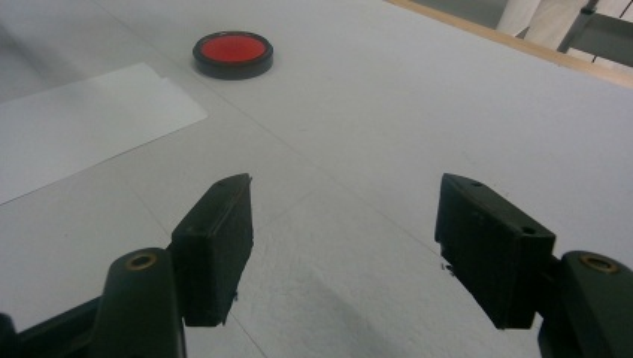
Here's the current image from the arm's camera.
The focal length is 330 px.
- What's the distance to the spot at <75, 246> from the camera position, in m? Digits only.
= 0.155
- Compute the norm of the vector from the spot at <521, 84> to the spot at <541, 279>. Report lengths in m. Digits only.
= 0.292
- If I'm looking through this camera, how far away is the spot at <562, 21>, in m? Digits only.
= 2.006
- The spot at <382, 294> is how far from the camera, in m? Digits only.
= 0.149
